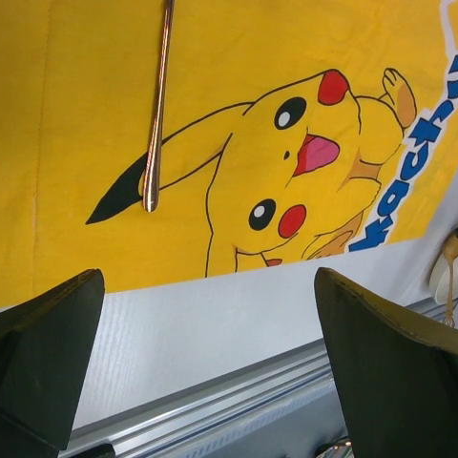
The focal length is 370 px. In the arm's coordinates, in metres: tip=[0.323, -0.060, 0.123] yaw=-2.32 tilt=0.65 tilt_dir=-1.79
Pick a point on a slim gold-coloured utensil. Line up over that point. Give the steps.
Slim gold-coloured utensil: at (153, 169)
Spot straight below the gripper: (111, 182)
Error right in the picture ≈ 0.028 m
Error up in the picture ≈ 0.003 m
Picture right, in the arm's axes = (cos(yaw), sin(yaw)) = (cos(-2.32), sin(-2.32)) = (-0.681, -0.732)
Picture up, in the arm's axes = (-sin(yaw), cos(yaw)) = (0.732, -0.681)
Move = error right × picture right + error up × picture up = 0.028 × (-0.681, -0.732) + 0.003 × (0.732, -0.681) = (-0.017, -0.023) m
Goal = tip + move = (0.323, -0.060) + (-0.017, -0.023) = (0.306, -0.083) m
Distance to move = √((-0.017)² + (-0.023)²) = 0.029 m
Lined up already (within 0.02 m)? 0.029 ≥ 0.02, so no
